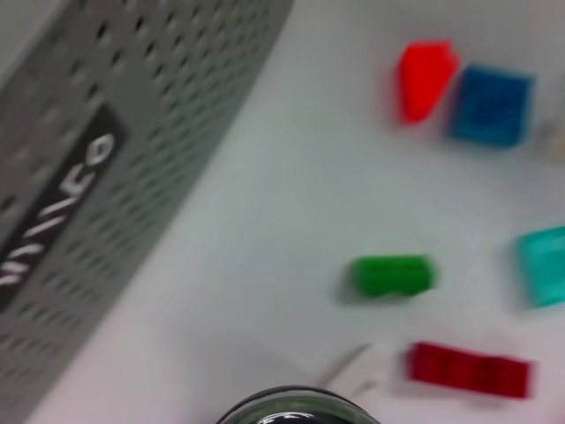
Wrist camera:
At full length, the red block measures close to 4 centimetres.
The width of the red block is 3 centimetres.
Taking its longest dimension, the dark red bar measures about 6 centimetres.
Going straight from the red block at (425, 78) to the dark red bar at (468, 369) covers 14 centimetres.
